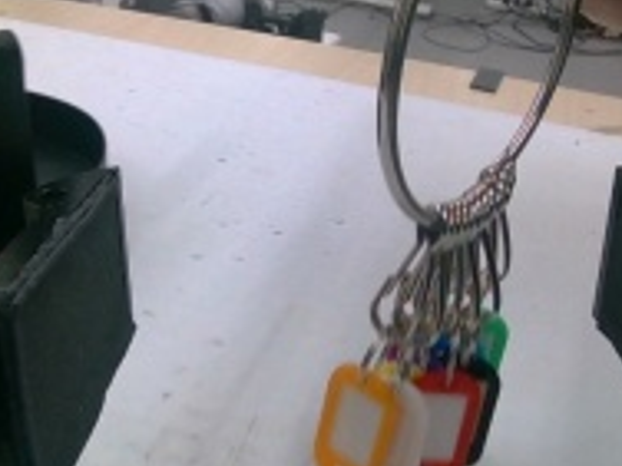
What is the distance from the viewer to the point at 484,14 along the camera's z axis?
107.59 inches

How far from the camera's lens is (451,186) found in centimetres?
39.9

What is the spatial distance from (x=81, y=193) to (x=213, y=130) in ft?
1.112

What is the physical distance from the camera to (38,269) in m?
0.077

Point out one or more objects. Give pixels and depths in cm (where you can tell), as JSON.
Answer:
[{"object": "big key ring", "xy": [478, 44]}, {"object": "coloured key tags", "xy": [411, 414], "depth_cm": 19.7}]

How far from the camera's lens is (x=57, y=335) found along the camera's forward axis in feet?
0.264

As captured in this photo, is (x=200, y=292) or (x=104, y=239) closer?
(x=104, y=239)

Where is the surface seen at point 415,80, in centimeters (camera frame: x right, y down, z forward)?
(8.1, -12.0, 55.9)

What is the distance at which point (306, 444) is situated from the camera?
24.4 cm

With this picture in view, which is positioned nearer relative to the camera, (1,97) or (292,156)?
(1,97)

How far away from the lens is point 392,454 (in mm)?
200

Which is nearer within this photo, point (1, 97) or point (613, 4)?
point (613, 4)

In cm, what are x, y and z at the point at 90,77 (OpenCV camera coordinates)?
(-15.0, -10.6, 48.1)

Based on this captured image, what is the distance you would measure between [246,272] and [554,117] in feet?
0.928

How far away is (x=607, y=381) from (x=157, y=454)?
171 mm

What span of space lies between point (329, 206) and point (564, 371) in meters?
0.141

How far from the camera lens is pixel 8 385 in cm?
7.1

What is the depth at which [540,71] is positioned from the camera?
2.311m
